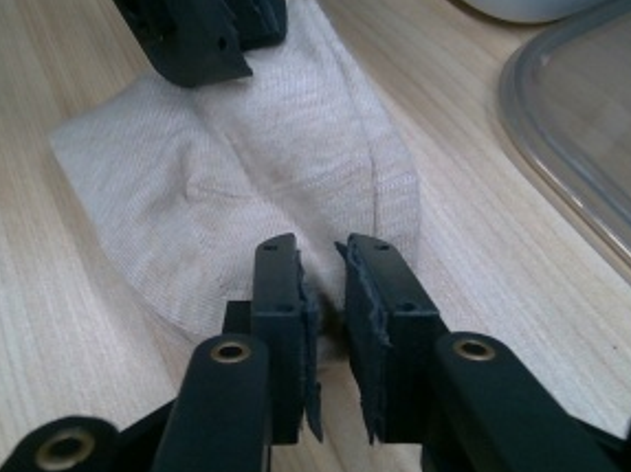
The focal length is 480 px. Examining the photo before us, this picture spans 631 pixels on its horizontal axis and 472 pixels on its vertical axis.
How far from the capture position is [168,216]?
101 mm

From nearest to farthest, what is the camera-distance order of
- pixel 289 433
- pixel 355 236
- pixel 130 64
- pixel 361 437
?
pixel 289 433 < pixel 355 236 < pixel 361 437 < pixel 130 64

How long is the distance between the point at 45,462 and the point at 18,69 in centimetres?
15.6

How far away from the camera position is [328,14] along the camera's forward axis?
0.175m

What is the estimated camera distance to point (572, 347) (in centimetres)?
12.2

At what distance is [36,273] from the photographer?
125 mm

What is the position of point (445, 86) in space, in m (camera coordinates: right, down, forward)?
(0.042, -0.049, 0.161)

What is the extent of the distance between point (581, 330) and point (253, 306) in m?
0.095

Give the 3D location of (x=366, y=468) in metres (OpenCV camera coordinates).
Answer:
(0.011, 0.052, 0.107)

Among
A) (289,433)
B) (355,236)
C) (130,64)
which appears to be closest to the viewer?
(289,433)

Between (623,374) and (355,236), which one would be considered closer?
(355,236)

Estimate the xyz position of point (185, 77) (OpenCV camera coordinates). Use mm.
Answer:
(-29, -35, 105)

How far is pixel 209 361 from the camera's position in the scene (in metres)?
0.060

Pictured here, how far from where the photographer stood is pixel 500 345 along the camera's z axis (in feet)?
0.215

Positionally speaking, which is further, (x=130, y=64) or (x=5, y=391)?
(x=130, y=64)

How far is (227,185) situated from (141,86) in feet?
0.122

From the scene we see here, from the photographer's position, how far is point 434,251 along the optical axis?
0.133m

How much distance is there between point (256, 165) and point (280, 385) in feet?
0.168

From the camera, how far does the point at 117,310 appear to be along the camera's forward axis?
0.397 ft

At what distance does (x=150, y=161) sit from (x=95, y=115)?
0.025 meters

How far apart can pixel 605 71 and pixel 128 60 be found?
0.160m

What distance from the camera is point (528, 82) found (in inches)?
6.17

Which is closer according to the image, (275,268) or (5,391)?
(275,268)
